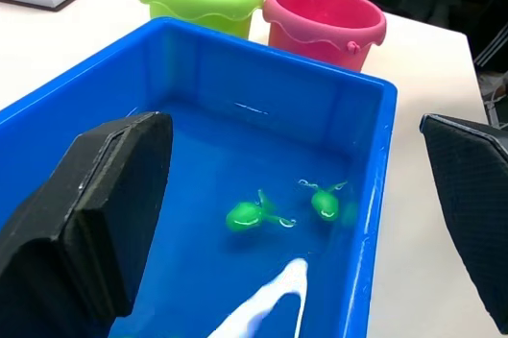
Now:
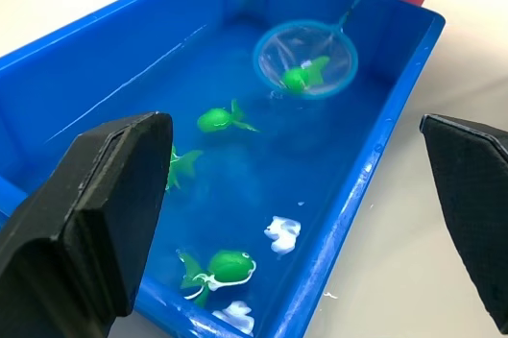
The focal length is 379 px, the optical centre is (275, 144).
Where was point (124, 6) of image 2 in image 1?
[13, 117]
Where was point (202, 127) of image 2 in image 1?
hidden
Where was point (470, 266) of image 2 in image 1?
on the gripper
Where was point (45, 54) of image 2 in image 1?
out of view
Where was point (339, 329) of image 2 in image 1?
out of view
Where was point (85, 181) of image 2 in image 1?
on the gripper
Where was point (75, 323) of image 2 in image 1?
on the gripper
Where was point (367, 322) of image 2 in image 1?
out of view
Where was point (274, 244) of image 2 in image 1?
out of view
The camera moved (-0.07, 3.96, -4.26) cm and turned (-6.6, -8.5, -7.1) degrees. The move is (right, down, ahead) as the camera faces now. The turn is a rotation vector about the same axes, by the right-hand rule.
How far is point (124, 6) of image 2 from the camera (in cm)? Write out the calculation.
In image 1: (13, 117)
Lens distortion: small
Corrected for the turn = (13, 117) rotated by (6.6, 8.5, 7.1) degrees = (92, 50)
Disparity in y = 50 - 6 = 44 px
Pixels from centre = 50 - 144 = -94 px
Depth = (focal length · move down - pixels from centre · move ahead) / disparity = (379 · 3.96 - (-94) · (-4.26)) / 44 = (1500.84 - 400.44) / 44 = 1100.4 / 44 = 25.0 cm
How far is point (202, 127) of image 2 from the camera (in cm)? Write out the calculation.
In image 1: hidden, so can't triangulate
Estimated depth ≈ 26.6 cm
